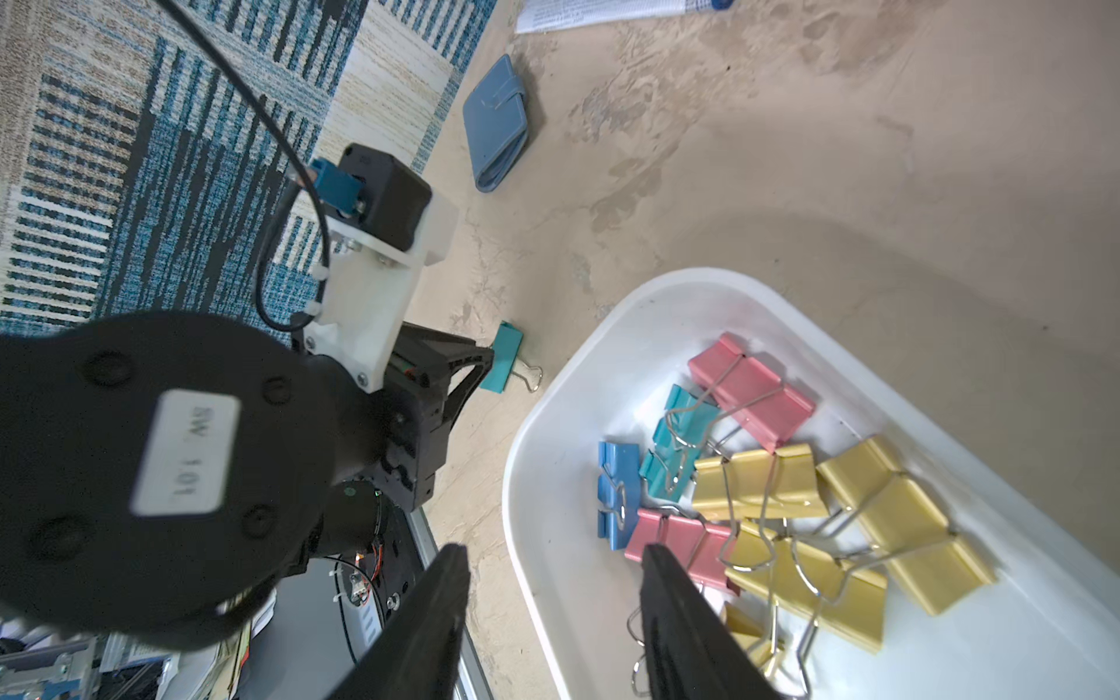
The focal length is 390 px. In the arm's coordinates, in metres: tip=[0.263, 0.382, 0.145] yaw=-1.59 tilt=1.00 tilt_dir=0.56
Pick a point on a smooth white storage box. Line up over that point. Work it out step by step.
Smooth white storage box: pixel (986, 650)
Spot straight below the gripper: (726, 530)
Error right in the picture ≈ 0.078 m
Error up in the picture ≈ -0.031 m
Picture right, in the arm's axes = (cos(yaw), sin(yaw)) = (cos(-1.59), sin(-1.59)) = (-0.019, -1.000)
Picture up, in the arm's axes = (-sin(yaw), cos(yaw)) = (1.000, -0.019)
Move = error right · picture right + error up · picture up = 0.078 · (-0.019, -1.000) + (-0.031) · (1.000, -0.019) = (-0.032, -0.077) m
New position = tip + move = (0.263, 0.382) + (-0.032, -0.077) = (0.231, 0.305) m
Length of the move = √((-0.032)² + (-0.077)²) = 0.083 m
Lined up before moving (within 0.02 m)? 0.083 ≥ 0.02, so no
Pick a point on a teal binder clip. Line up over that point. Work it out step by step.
Teal binder clip: pixel (671, 462)
Spot straight below the gripper: (726, 530)
Error right in the picture ≈ -0.020 m
Error up in the picture ≈ 0.029 m
Picture right, in the arm's axes = (cos(yaw), sin(yaw)) = (cos(-1.59), sin(-1.59)) = (-0.019, -1.000)
Picture up, in the arm's axes = (-sin(yaw), cos(yaw)) = (1.000, -0.019)
Move = error right · picture right + error up · picture up = -0.020 · (-0.019, -1.000) + 0.029 · (1.000, -0.019) = (0.029, 0.019) m
New position = tip + move = (0.263, 0.382) + (0.029, 0.019) = (0.292, 0.401) m
Length of the move = √(0.029² + 0.019²) = 0.035 m
Lined up before moving (within 0.02 m)? 0.035 ≥ 0.02, so no
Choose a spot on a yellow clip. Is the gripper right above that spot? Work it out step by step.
Yellow clip: pixel (795, 497)
Spot straight below the gripper: (726, 530)
Error right in the picture ≈ 0.032 m
Error up in the picture ≈ 0.015 m
Picture right, in the arm's axes = (cos(yaw), sin(yaw)) = (cos(-1.59), sin(-1.59)) = (-0.019, -1.000)
Picture up, in the arm's axes = (-sin(yaw), cos(yaw)) = (1.000, -0.019)
Move = error right · picture right + error up · picture up = 0.032 · (-0.019, -1.000) + 0.015 · (1.000, -0.019) = (0.014, -0.032) m
New position = tip + move = (0.263, 0.382) + (0.014, -0.032) = (0.277, 0.350) m
Length of the move = √(0.014² + (-0.032)²) = 0.035 m
Lined up (within 0.02 m)? 0.035 ≥ 0.02, so no
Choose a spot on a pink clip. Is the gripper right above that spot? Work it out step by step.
Pink clip: pixel (732, 375)
Spot straight below the gripper: (726, 530)
Error right in the picture ≈ 0.014 m
Error up in the picture ≈ 0.065 m
Picture right, in the arm's axes = (cos(yaw), sin(yaw)) = (cos(-1.59), sin(-1.59)) = (-0.019, -1.000)
Picture up, in the arm's axes = (-sin(yaw), cos(yaw)) = (1.000, -0.019)
Move = error right · picture right + error up · picture up = 0.014 · (-0.019, -1.000) + 0.065 · (1.000, -0.019) = (0.065, -0.015) m
New position = tip + move = (0.263, 0.382) + (0.065, -0.015) = (0.328, 0.367) m
Length of the move = √(0.065² + (-0.015)²) = 0.067 m
Lined up (within 0.02 m)? 0.067 ≥ 0.02, so no
